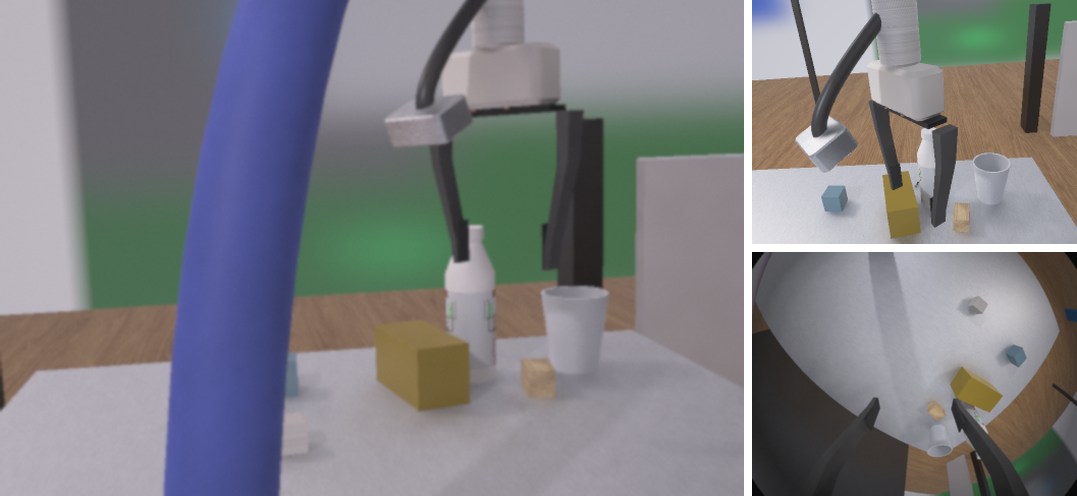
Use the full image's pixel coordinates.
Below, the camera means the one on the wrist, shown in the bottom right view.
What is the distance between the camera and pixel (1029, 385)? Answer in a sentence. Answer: Pixel (1029, 385) is at a depth of 113.1 centimeters.
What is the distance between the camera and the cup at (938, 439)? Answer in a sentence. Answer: The cup at (938, 439) is at a depth of 28.6 centimeters.
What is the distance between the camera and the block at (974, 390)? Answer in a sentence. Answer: The block at (974, 390) is at a depth of 22.7 centimeters.
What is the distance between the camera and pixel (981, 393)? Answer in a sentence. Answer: Pixel (981, 393) is at a depth of 22.9 centimeters.
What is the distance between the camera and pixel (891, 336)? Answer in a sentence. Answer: Pixel (891, 336) is at a depth of 25.0 centimeters.
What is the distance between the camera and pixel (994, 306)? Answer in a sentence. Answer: Pixel (994, 306) is at a depth of 20.7 centimeters.
